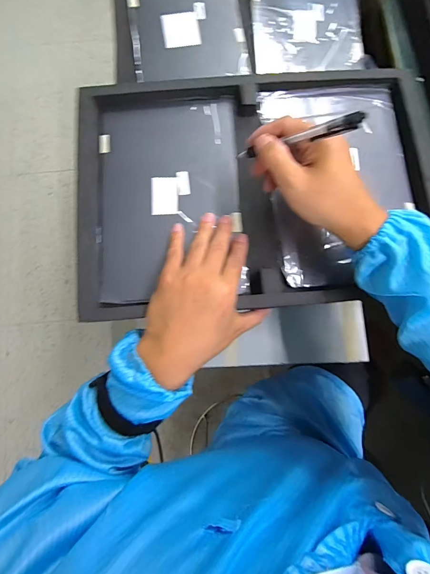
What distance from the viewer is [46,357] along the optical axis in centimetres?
107.1

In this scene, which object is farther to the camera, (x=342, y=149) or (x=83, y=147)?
(x=83, y=147)

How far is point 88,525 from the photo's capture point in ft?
0.853

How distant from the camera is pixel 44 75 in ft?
3.808

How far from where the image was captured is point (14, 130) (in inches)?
45.57

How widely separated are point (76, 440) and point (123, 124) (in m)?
0.370

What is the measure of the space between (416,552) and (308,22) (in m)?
0.642

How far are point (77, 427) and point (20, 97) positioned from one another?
141.4 cm

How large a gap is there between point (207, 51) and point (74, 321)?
0.932 meters

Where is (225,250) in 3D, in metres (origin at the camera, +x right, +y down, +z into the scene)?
(0.011, -0.041, 0.338)

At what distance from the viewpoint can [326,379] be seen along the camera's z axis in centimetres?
59.2

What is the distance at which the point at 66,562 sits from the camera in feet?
0.765

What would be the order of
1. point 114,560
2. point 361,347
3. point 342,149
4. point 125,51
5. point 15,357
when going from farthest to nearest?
1. point 15,357
2. point 361,347
3. point 125,51
4. point 342,149
5. point 114,560

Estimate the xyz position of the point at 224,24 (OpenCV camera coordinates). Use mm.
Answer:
(15, -413, 450)

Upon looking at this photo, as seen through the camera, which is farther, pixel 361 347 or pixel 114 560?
pixel 361 347

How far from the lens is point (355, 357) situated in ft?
1.806

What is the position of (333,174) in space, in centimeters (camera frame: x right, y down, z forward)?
(10.5, -10.2, 27.3)

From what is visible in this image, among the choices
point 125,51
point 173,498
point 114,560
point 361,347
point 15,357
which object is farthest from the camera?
point 15,357

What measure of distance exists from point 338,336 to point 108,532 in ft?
1.416

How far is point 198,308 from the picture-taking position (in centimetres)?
30.4

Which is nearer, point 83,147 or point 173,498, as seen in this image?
point 173,498

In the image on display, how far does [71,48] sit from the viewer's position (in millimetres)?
1163

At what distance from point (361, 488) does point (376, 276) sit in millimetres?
267
